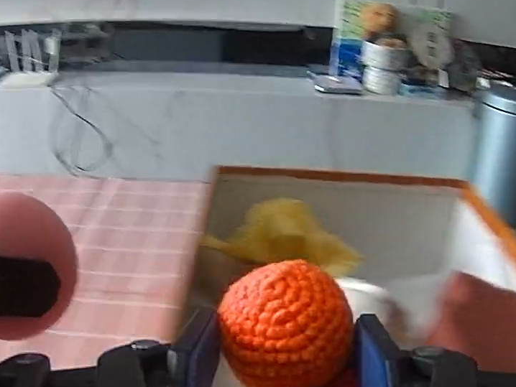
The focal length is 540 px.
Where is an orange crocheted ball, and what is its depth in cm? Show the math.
Location: (287, 321)
Edge pixels: (223, 349), (349, 309)
Apparent size = √((349 − 223)² + (349 − 309)²) = 132 px
Actual size ≈ 3.1 cm
Depth = focal length × actual size ÷ apparent size = 540 × 3.1 ÷ 132 = 12.7 cm
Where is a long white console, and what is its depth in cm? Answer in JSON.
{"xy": [167, 126], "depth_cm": 163.5}
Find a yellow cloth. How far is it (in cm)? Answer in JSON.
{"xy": [279, 230], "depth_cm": 36.4}
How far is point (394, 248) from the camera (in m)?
0.457
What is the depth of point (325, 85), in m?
1.727
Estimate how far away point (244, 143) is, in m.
1.669
